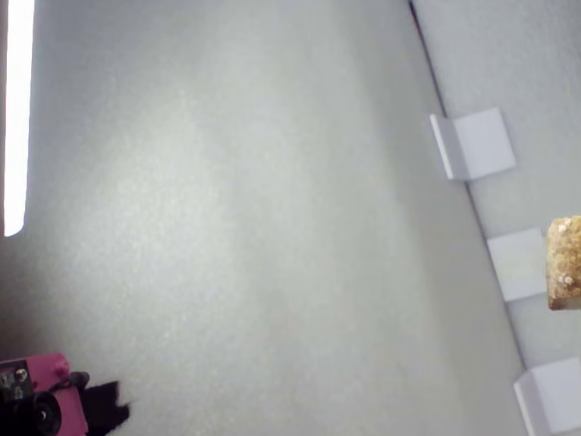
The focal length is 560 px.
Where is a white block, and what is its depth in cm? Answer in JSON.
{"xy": [516, 249], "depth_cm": 67.3}
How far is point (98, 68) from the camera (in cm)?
41.9
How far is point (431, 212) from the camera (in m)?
0.602
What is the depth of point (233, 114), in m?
0.480
